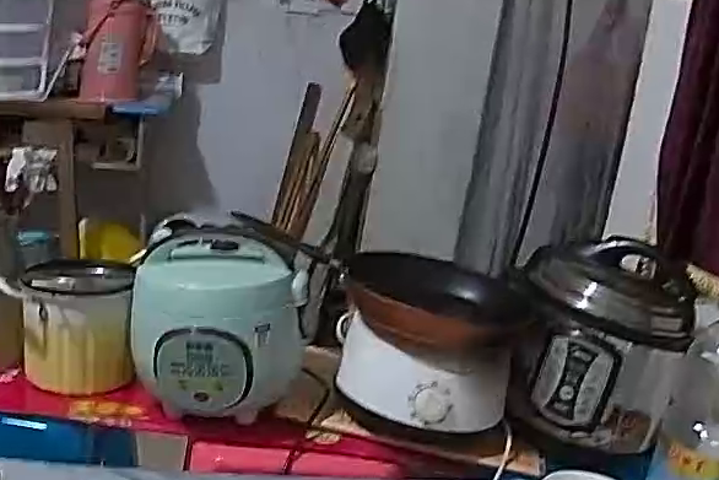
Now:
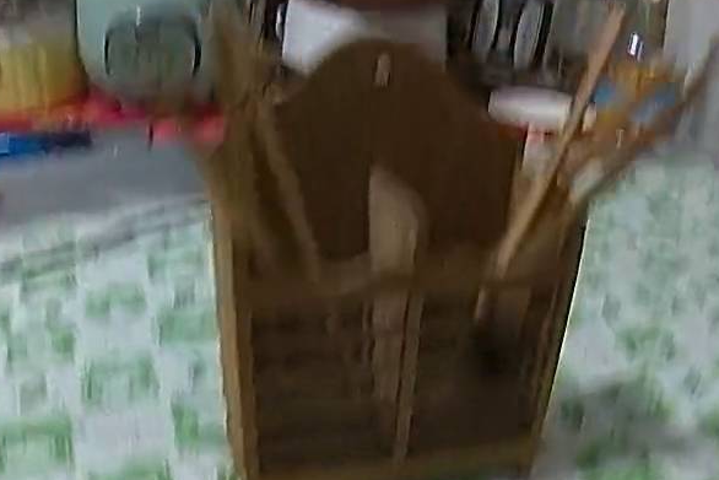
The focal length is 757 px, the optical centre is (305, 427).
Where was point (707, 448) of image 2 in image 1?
out of view
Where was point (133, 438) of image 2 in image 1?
out of view
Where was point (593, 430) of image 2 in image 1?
out of view
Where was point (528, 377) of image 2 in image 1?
out of view
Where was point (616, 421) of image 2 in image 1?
out of view
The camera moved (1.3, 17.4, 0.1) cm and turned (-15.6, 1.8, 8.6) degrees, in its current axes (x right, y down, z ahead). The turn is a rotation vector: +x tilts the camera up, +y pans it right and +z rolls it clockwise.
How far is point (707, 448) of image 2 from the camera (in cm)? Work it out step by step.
Same point in image 1: out of view, so can't triangulate
Estimated depth ≈ 37.2 cm
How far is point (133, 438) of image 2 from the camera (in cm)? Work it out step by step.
Same point in image 1: out of view, so can't triangulate
Estimated depth ≈ 37.6 cm
